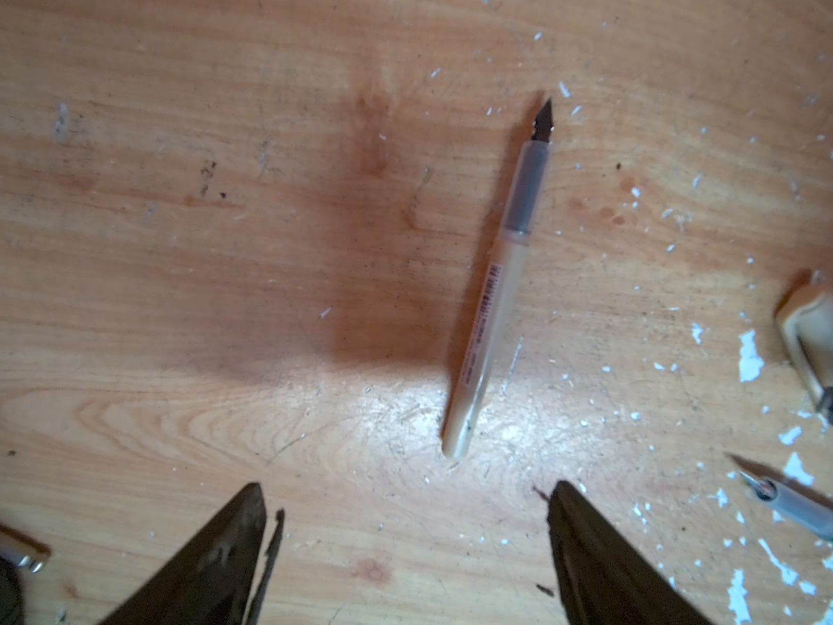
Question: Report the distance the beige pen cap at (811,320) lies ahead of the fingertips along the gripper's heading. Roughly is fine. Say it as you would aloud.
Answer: Five centimetres.

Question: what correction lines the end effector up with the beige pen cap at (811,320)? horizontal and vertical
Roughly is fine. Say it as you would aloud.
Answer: Fifteen centimetres right, two centimetres up.

